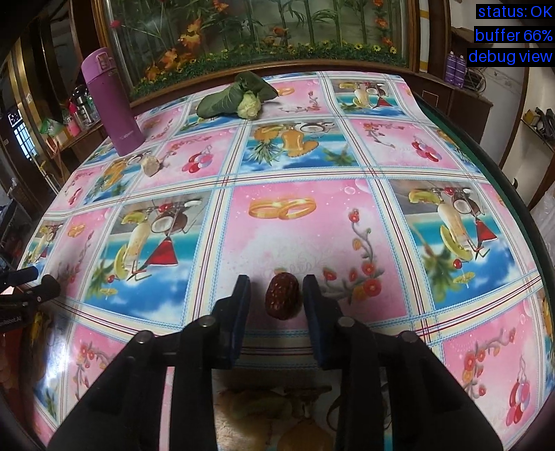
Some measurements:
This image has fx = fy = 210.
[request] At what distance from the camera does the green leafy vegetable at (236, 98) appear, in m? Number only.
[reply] 0.279
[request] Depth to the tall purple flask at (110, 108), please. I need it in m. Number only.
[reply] 0.244
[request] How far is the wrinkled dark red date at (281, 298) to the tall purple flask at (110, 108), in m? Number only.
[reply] 0.404
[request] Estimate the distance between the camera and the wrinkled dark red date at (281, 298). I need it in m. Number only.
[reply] 0.110
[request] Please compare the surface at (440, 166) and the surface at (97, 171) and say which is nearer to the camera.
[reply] surface at (440, 166)
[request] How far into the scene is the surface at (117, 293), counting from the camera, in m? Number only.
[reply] 0.136
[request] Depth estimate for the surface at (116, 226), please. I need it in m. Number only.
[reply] 0.188
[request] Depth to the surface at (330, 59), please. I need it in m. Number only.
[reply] 0.829
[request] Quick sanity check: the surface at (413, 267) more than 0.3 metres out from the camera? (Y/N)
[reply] N.
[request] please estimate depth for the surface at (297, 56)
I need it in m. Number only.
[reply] 0.847
